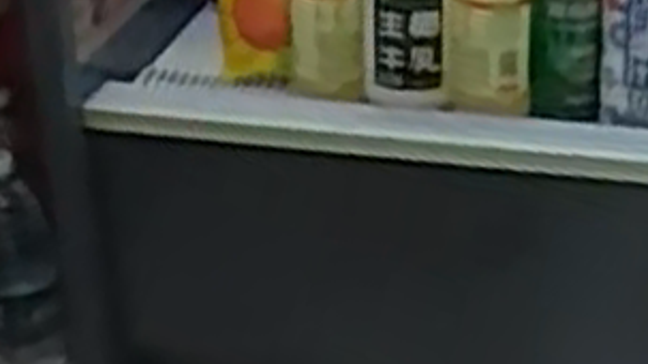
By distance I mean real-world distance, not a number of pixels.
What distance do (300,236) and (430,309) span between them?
0.405ft

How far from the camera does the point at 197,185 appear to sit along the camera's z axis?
4.330 ft

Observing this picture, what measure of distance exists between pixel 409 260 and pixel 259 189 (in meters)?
0.134

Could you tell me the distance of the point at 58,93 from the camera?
129.7cm

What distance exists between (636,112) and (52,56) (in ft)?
1.536

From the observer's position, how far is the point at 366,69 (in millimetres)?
1298

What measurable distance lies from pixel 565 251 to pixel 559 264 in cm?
1.6

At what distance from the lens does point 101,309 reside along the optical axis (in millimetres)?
1470

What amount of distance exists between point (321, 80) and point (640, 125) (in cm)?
26.3

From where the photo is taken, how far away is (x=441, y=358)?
1342 millimetres

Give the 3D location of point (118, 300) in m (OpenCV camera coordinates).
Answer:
(-0.183, 0.106, 1.438)

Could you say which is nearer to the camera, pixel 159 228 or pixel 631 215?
pixel 631 215

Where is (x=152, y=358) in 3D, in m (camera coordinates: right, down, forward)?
(-0.151, 0.156, 1.424)

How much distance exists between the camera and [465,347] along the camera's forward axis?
4.362 feet

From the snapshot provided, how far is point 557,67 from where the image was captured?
129.4cm

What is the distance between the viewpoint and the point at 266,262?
1343mm

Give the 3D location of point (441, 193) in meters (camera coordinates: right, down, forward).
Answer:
(0.092, 0.009, 1.246)

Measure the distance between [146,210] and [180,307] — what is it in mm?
96

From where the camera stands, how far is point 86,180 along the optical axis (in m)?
1.376
